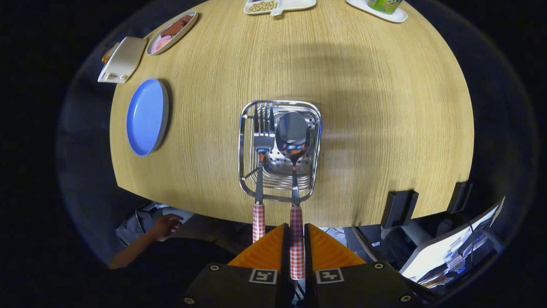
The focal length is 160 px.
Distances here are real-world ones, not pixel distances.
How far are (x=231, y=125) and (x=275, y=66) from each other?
12.9cm

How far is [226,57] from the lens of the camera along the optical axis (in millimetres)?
243

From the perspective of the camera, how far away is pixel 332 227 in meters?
0.250

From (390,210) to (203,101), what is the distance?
388 millimetres

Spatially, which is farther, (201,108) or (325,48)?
(201,108)

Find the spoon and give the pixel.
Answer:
(292, 132)

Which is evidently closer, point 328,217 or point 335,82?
point 335,82

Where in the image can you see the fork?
[263, 133]

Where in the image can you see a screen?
[453, 249]

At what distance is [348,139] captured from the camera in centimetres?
21.9

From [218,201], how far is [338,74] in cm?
33.1

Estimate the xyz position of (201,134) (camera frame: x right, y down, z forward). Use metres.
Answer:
(-0.133, -0.041, 0.280)

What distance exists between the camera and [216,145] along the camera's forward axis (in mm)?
275

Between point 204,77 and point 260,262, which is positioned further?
point 204,77

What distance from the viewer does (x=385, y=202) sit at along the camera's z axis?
0.718 ft

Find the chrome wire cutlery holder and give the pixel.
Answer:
(244, 143)

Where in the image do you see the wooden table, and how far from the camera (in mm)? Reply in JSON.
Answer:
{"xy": [383, 103], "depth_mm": 196}

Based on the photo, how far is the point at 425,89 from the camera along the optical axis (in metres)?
0.167

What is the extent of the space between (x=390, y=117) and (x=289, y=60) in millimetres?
184

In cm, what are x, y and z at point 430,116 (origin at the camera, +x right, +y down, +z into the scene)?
(25.7, -7.8, 17.3)

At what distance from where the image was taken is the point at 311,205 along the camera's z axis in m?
0.252

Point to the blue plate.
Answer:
(146, 117)

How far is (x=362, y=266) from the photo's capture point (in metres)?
0.055
